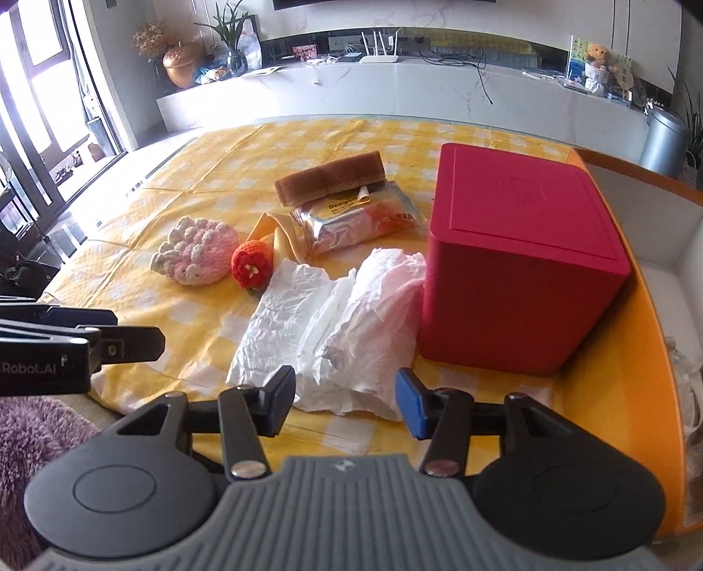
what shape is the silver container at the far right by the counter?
a cylinder
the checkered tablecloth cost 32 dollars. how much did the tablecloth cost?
32 dollars
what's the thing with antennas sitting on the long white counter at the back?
a white wifi router
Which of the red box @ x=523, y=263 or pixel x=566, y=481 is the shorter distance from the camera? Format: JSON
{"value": "pixel x=566, y=481"}
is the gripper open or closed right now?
the gripper is open.
